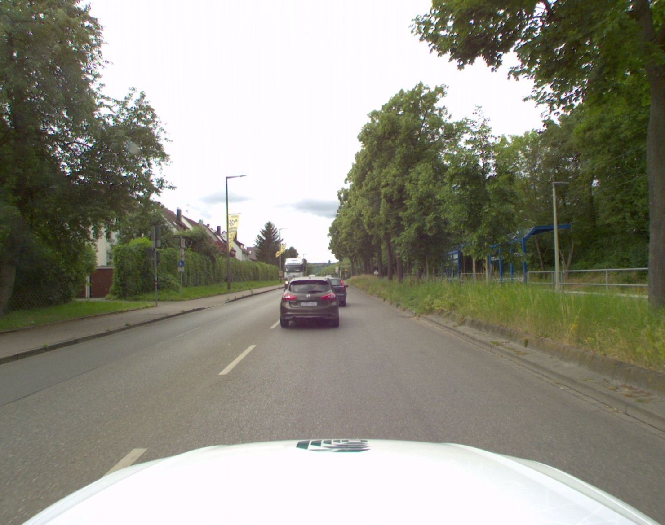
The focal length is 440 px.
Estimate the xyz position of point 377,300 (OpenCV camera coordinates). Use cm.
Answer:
(274, 233, 2657)

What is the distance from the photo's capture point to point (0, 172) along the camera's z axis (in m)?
13.6

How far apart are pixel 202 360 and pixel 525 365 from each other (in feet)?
18.5

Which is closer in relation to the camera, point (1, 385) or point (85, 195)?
point (1, 385)

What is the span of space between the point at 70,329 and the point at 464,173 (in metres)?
13.7

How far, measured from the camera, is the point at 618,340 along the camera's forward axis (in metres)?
5.91

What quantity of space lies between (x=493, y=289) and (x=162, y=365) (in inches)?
364

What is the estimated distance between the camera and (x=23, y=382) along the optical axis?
679 centimetres

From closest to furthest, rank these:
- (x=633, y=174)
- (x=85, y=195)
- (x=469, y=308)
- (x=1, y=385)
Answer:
(x=1, y=385), (x=469, y=308), (x=85, y=195), (x=633, y=174)

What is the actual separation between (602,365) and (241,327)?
9817 mm

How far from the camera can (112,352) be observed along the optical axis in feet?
31.2

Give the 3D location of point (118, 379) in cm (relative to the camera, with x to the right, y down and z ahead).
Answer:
(-340, 183, 680)

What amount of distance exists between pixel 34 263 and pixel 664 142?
68.6 feet

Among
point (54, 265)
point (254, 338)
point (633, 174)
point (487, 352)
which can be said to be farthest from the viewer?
point (633, 174)

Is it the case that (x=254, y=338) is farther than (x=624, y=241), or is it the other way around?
(x=624, y=241)

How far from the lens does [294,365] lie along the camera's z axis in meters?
7.47

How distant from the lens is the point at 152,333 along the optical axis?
41.7 ft

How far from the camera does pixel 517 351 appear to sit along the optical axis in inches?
312

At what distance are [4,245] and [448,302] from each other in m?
17.4

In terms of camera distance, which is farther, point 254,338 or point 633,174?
point 633,174

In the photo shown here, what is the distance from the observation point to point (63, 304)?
20.1m

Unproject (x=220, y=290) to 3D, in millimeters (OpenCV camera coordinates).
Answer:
(-9891, 2489, 38101)

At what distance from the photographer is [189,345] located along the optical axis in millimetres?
9984
